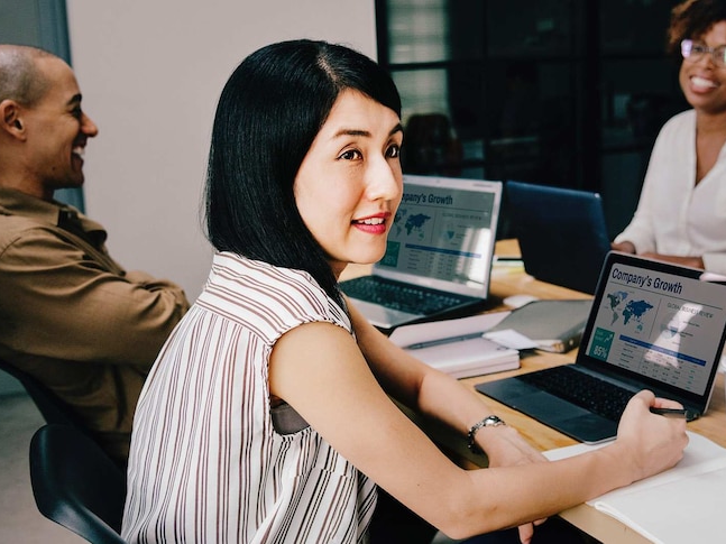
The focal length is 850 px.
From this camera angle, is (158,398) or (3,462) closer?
(158,398)

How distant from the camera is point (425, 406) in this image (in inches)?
57.3

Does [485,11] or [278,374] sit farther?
[485,11]

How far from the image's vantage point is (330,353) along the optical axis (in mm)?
1028

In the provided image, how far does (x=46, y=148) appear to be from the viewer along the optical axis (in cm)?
196

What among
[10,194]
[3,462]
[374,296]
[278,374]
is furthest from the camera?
[3,462]

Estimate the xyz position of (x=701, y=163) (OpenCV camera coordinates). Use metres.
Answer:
(1.01, -0.33, 2.53)

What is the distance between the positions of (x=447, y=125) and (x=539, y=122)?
0.55 metres

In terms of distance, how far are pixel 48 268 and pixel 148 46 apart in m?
1.88

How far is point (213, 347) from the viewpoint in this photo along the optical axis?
43.0 inches

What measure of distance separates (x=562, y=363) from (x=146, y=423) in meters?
0.83

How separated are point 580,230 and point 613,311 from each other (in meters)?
0.55

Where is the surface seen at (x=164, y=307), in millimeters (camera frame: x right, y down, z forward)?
(-416, 75, 1786)

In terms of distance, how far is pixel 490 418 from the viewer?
4.35 feet

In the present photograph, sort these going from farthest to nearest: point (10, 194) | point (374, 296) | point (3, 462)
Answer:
1. point (3, 462)
2. point (374, 296)
3. point (10, 194)

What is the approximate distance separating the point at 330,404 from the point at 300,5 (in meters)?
2.94

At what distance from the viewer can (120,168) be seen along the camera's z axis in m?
3.35

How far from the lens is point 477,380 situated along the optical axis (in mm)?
1592

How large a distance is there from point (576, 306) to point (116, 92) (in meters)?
2.16

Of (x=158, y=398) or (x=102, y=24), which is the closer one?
(x=158, y=398)

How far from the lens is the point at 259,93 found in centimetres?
114

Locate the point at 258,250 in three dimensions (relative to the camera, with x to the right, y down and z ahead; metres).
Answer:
(-0.14, -0.03, 1.15)

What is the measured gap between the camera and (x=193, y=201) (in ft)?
11.5
